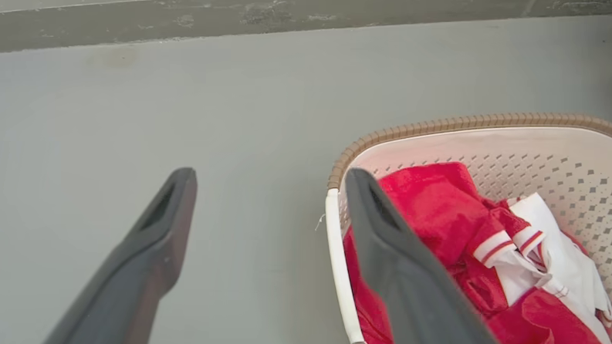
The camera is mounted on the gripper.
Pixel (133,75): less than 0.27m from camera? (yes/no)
no
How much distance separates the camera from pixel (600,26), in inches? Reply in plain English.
The camera sees pixel (600,26) at a depth of 25.8in.
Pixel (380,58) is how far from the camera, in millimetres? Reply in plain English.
From where the picture was taken, pixel (380,58) is about 605mm away.
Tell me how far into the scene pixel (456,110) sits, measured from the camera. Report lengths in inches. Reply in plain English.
The estimated depth of pixel (456,110) from the camera is 21.8in.
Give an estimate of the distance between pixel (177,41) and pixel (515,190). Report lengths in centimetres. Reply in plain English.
Measured in 3D, the distance from pixel (177,41) to pixel (515,190) is 53.6cm.
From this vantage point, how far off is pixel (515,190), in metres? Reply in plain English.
In this image, the depth of pixel (515,190) is roughly 0.436m.
